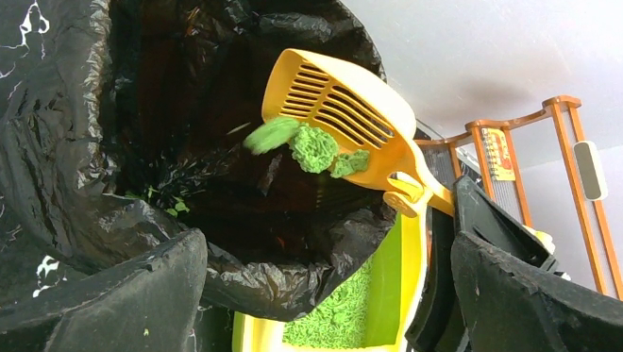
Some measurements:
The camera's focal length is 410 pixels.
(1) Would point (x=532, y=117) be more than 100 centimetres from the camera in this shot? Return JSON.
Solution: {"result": false}
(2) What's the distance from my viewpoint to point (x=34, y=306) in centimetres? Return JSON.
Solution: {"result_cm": 8.1}
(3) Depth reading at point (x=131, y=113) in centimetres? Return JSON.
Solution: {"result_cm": 36.1}
